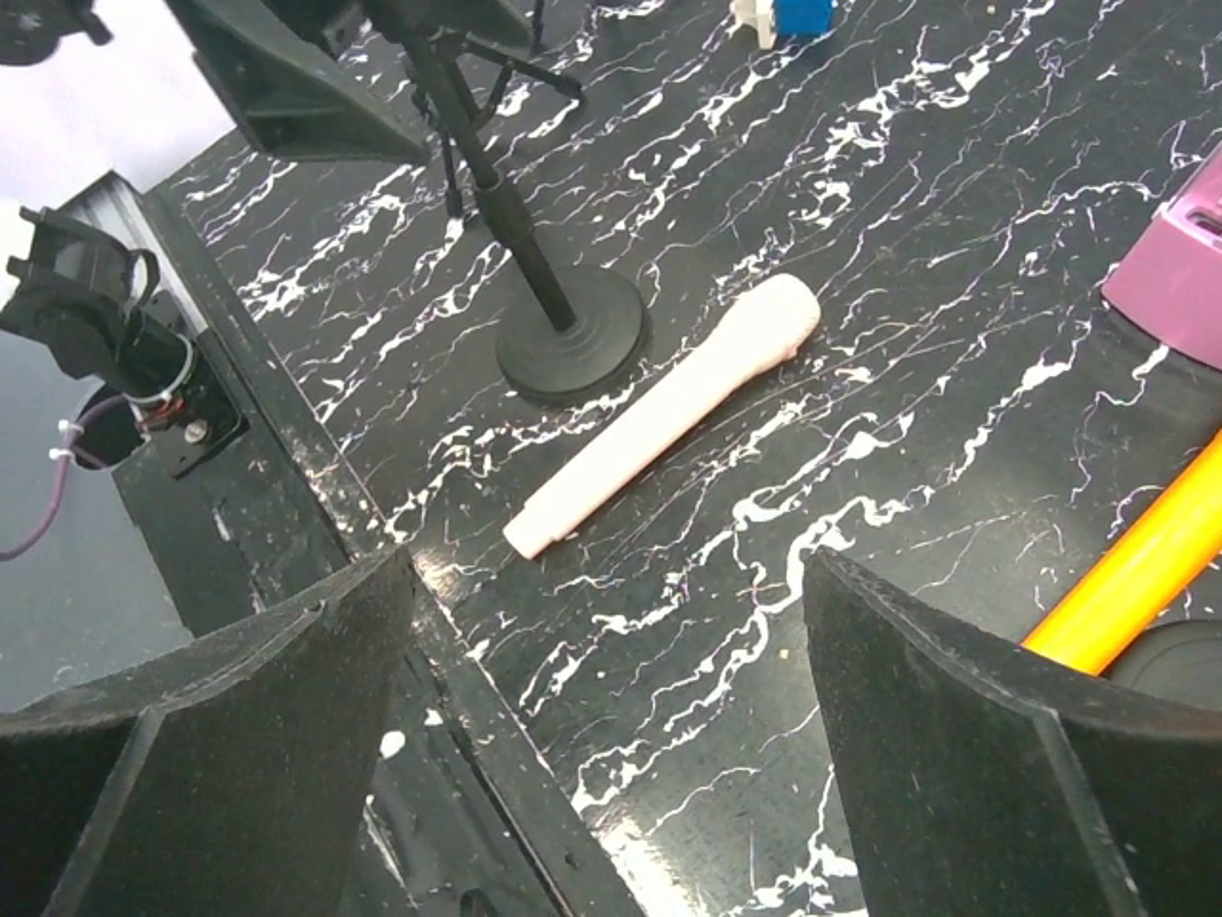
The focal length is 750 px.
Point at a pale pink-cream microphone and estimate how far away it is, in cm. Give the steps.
Location: (766, 325)
Opposite edges: (525, 556), (806, 289)
Size in the image = sqrt((806 - 525)**2 + (556 - 289)**2) = 388 px
True size ~ 23.1 cm
Distance = focal length * true size / size in the image = 750 * 23.1 / 388 = 44.7 cm
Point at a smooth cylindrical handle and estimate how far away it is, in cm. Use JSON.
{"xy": [1173, 543], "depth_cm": 34.2}
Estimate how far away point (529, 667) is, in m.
0.434
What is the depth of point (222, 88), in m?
0.300
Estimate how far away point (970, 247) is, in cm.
47.5
